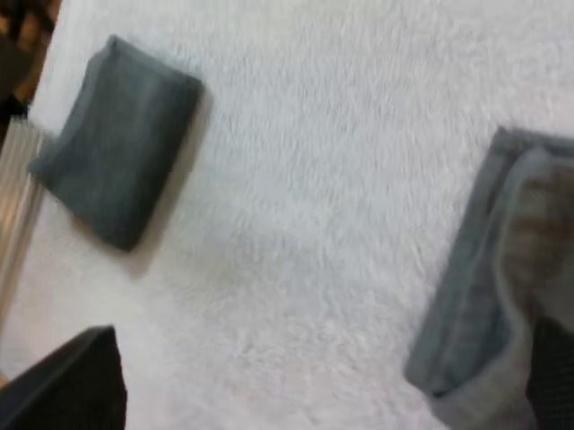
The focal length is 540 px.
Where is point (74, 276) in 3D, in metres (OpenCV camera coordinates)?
(-0.196, 0.048, 0.493)

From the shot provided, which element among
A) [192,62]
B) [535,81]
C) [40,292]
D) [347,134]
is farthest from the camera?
[40,292]

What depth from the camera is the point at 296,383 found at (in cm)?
33.9

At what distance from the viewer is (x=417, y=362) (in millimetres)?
294

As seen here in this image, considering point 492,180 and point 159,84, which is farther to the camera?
point 159,84

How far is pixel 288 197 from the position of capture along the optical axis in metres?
0.35

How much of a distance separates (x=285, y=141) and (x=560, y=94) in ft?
0.54

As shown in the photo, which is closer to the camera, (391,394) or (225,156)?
(391,394)

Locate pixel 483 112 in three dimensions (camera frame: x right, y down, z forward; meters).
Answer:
(0.097, -0.057, 0.280)

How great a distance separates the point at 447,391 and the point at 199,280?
0.19m

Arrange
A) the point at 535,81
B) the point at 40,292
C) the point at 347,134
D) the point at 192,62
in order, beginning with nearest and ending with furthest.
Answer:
the point at 535,81
the point at 347,134
the point at 192,62
the point at 40,292

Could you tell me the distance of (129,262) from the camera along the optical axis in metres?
0.45

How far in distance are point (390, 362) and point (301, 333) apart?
0.201ft

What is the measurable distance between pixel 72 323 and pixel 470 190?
370 mm

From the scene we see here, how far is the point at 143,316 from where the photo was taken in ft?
1.41

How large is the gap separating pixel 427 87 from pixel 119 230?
10.13 inches

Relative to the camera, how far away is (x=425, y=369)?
0.952 ft

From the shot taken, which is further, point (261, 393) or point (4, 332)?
point (4, 332)

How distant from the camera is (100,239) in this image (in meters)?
0.47

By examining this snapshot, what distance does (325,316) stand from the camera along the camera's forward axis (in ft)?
1.09

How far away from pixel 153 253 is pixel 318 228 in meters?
0.16

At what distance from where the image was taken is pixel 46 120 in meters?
0.54

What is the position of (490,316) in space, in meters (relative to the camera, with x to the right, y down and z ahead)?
(0.097, 0.046, 0.271)
